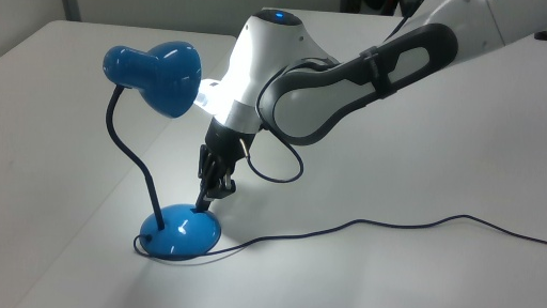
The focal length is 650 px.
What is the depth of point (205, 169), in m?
1.08
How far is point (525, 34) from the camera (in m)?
0.81
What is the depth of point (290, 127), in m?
0.86
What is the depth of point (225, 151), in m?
1.01
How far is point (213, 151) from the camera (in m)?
1.02
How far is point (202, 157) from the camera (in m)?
1.11
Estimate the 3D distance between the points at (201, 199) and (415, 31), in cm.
45.5
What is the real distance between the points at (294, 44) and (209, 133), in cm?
19.7
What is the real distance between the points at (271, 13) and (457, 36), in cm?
26.1
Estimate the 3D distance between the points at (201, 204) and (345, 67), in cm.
38.2
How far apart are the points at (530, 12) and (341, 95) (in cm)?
24.3
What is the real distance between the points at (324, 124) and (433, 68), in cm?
15.1
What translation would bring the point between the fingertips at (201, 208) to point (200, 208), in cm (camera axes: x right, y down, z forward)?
-0.1, 0.0, -1.4
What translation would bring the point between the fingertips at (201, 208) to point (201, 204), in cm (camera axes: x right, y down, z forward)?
0.1, -0.6, -1.6
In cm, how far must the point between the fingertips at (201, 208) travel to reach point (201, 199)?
2.6
